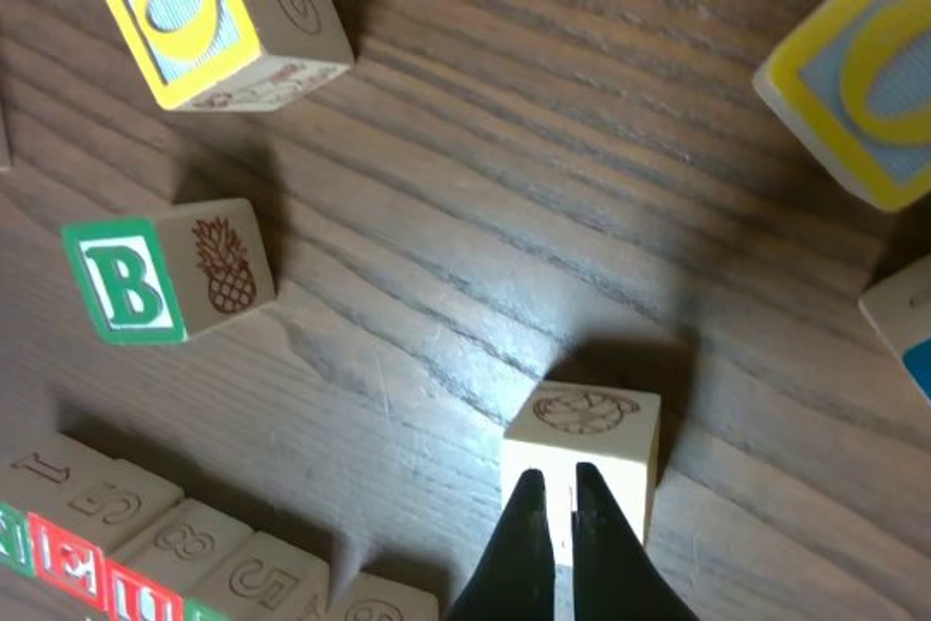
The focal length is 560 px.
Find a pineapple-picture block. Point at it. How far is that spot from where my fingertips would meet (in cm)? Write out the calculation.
Where the fingertips would meet: pixel (543, 513), depth ~ 9.5 cm
Pineapple-picture block: pixel (173, 269), depth ~ 12.8 cm
Ahead = object depth - fingertip depth = 12.8 - 9.5 = 3.3 cm
Right of the fingertips ~ -8.5 cm
Down from the fingertips ~ -4.4 cm
Straight-line distance = sqrt(ahead**2 + right**2 + down**2) = sqrt(3.3**2 + (-8.5)**2 + (-4.4)**2) = 10.1 cm
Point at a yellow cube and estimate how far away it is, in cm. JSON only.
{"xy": [233, 54], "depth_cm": 10.4}
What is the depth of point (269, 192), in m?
0.148
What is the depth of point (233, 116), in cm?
14.4
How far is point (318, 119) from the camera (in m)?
0.137
